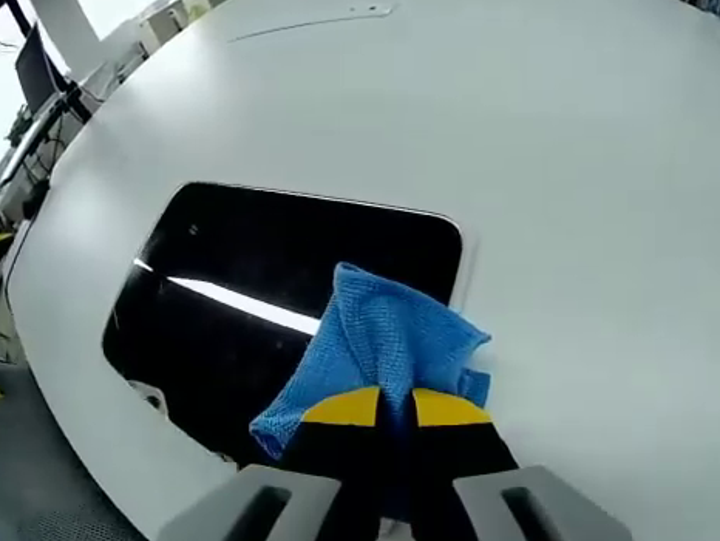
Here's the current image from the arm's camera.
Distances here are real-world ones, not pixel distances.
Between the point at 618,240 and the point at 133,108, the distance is 67.3 centimetres.
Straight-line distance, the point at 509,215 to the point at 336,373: 12.3 centimetres.
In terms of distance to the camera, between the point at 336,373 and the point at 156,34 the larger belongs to the point at 156,34.
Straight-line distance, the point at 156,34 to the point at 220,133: 492.7 centimetres.
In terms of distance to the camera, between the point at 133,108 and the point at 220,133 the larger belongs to the point at 133,108.
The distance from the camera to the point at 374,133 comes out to 21.8 centimetres.
